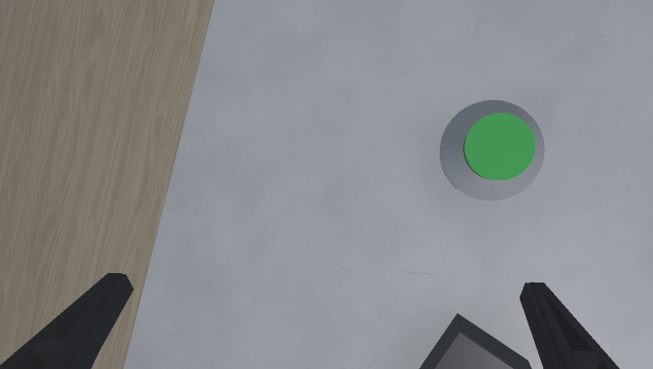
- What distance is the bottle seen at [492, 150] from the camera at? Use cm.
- The camera is separated from the bottle seen at [492, 150] by 18.1 centimetres.
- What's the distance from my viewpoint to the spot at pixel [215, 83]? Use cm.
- From the lens, the spot at pixel [215, 83] is about 33.8 centimetres away.
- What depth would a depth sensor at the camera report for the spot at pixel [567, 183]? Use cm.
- The estimated depth of the spot at pixel [567, 183] from the camera is 26.9 centimetres.
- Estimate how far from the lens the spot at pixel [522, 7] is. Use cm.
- In this image, the depth of the spot at pixel [522, 7] is roughly 27.4 centimetres.
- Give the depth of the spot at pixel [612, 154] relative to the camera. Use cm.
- The camera is separated from the spot at pixel [612, 154] by 26.1 centimetres.
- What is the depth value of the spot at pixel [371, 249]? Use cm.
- The camera sees the spot at pixel [371, 249] at a depth of 30.7 centimetres.
